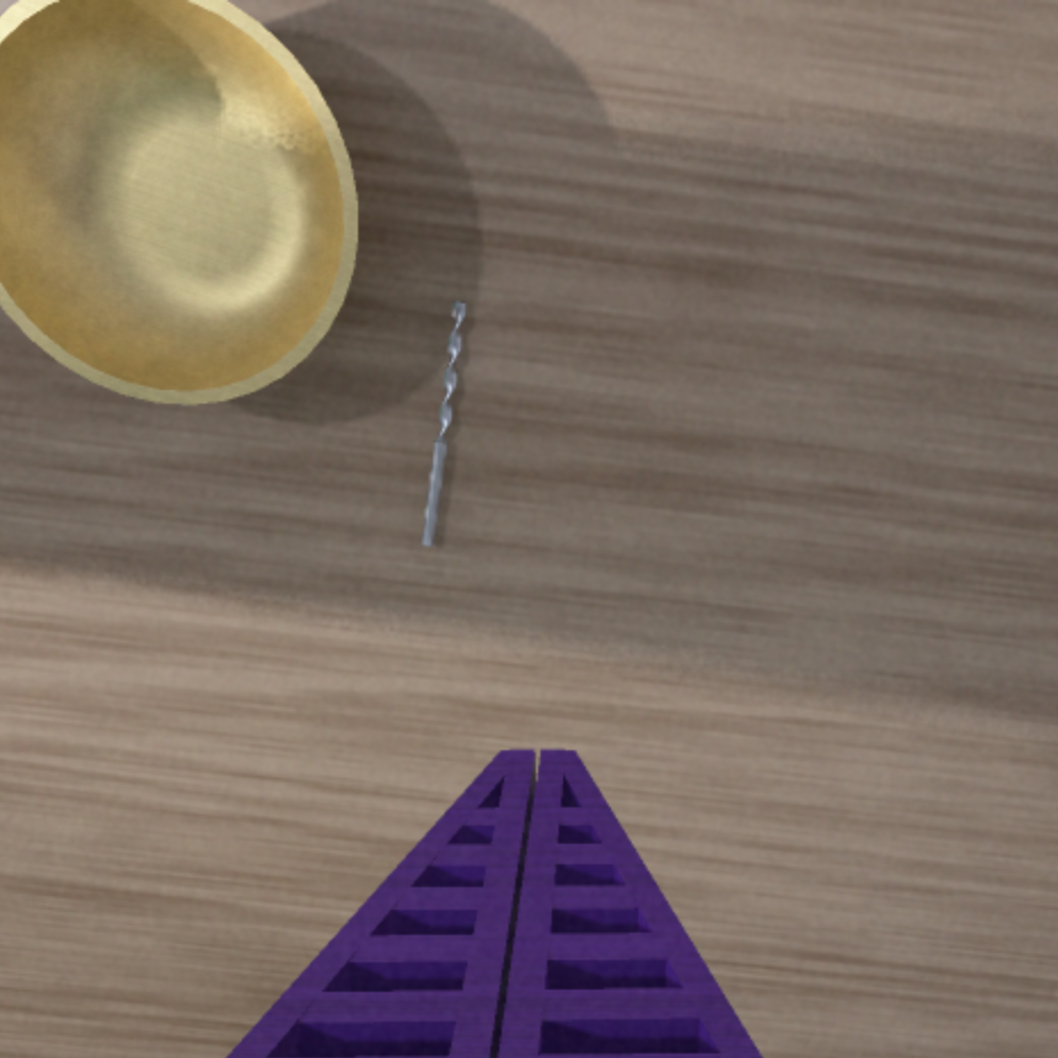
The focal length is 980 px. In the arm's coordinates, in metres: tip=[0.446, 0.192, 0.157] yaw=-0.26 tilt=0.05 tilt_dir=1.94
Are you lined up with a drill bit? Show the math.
Drill bit: pixel (441, 438)
Where the gripper would land: (587, 516)
Offset right in the image: about -0.035 m
Offset up in the image: about 0.021 m
Image right, in the arm's axes = (cos(yaw), sin(yaw)) = (cos(-0.26), sin(-0.26)) = (0.966, -0.257)
Image up, in the arm's axes = (-sin(yaw), cos(yaw)) = (0.257, 0.966)
Move = offset right * image right + offset up * image up = -0.035 * (0.966, -0.257) + 0.021 * (0.257, 0.966) = (-0.028, 0.029) m
Goal = tip + move = (0.446, 0.192) + (-0.028, 0.029) = (0.418, 0.221) m
Length of the move = sqrt((-0.028)^2 + 0.029^2) = 0.040 m
Lined up (within 0.02 m)? 0.040 >= 0.02, so no
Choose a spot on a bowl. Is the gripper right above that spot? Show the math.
Bowl: pixel (153, 192)
Where the gripper would land: (587, 516)
Offset right in the image: about -0.097 m
Offset up in the image: about 0.077 m
Image right, in the arm's axes = (cos(yaw), sin(yaw)) = (cos(-0.26), sin(-0.26)) = (0.966, -0.257)
Image up, in the arm's axes = (-sin(yaw), cos(yaw)) = (0.257, 0.966)
Move = offset right * image right + offset up * image up = -0.097 * (0.966, -0.257) + 0.077 * (0.257, 0.966) = (-0.074, 0.099) m
Goal = tip + move = (0.446, 0.192) + (-0.074, 0.099) = (0.372, 0.291) m
Length of the move = sqrt((-0.074)^2 + 0.099^2) = 0.124 m
Lined up (within 0.02 m)? 0.124 >= 0.02, so no
